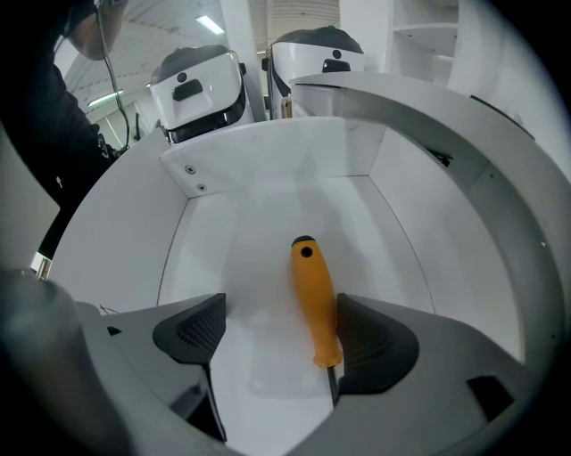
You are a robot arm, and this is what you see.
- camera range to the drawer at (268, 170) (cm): 16.5
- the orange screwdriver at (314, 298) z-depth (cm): 8.8
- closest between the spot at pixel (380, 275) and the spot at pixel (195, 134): spot at pixel (380, 275)
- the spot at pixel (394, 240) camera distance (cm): 12.4
